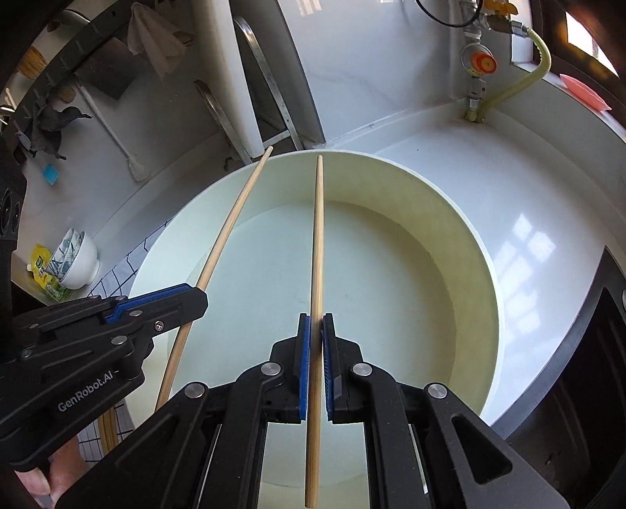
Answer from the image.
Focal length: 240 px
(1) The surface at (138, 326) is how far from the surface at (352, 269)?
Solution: 15.9 centimeters
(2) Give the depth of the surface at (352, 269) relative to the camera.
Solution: Maybe 19.5 centimeters.
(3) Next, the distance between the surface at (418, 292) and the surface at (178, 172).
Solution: Around 49.8 centimeters, point to point.
